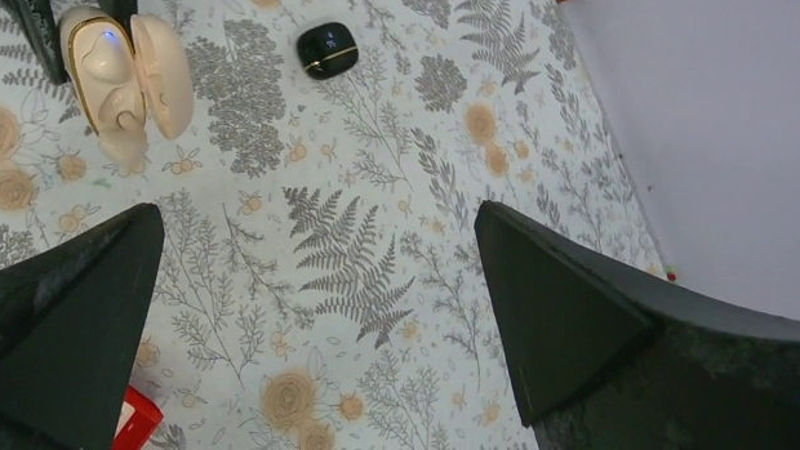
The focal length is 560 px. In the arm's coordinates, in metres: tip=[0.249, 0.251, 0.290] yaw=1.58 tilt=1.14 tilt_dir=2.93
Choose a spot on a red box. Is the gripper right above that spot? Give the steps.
Red box: at (140, 417)
Where the gripper would land: (151, 248)
Error right in the image ≈ -0.005 m
Error up in the image ≈ -0.107 m
Image right, in the arm's axes = (cos(yaw), sin(yaw)) = (cos(1.58), sin(1.58)) = (-0.009, 1.000)
Image up, in the arm's axes = (-sin(yaw), cos(yaw)) = (-1.000, -0.009)
Move = error right * image right + error up * image up = -0.005 * (-0.009, 1.000) + (-0.107) * (-1.000, -0.009) = (0.107, -0.004) m
New position = tip + move = (0.249, 0.251) + (0.107, -0.004) = (0.356, 0.247) m
Length of the move = sqrt(0.107^2 + (-0.004)^2) = 0.107 m
Lined up (within 0.02 m)? 0.107 >= 0.02, so no
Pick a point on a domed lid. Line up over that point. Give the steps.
Domed lid: at (161, 68)
Where the gripper would land: (151, 248)
Error right in the image ≈ -0.033 m
Error up in the image ≈ 0.057 m
Image right, in the arm's axes = (cos(yaw), sin(yaw)) = (cos(1.58), sin(1.58)) = (-0.009, 1.000)
Image up, in the arm's axes = (-sin(yaw), cos(yaw)) = (-1.000, -0.009)
Move = error right * image right + error up * image up = -0.033 * (-0.009, 1.000) + 0.057 * (-1.000, -0.009) = (-0.057, -0.034) m
New position = tip + move = (0.249, 0.251) + (-0.057, -0.034) = (0.192, 0.217) m
Length of the move = sqrt((-0.057)^2 + (-0.034)^2) = 0.066 m
Lined up to begin with (within 0.02 m)? 0.066 >= 0.02, so no
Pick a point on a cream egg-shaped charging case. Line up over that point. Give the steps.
Cream egg-shaped charging case: at (128, 68)
Where the gripper would land: (151, 248)
Error right in the image ≈ -0.044 m
Error up in the image ≈ 0.059 m
Image right, in the arm's axes = (cos(yaw), sin(yaw)) = (cos(1.58), sin(1.58)) = (-0.009, 1.000)
Image up, in the arm's axes = (-sin(yaw), cos(yaw)) = (-1.000, -0.009)
Move = error right * image right + error up * image up = -0.044 * (-0.009, 1.000) + 0.059 * (-1.000, -0.009) = (-0.059, -0.045) m
New position = tip + move = (0.249, 0.251) + (-0.059, -0.045) = (0.190, 0.206) m
Length of the move = sqrt((-0.059)^2 + (-0.045)^2) = 0.074 m
Lined up to begin with (within 0.02 m)? 0.074 >= 0.02, so no
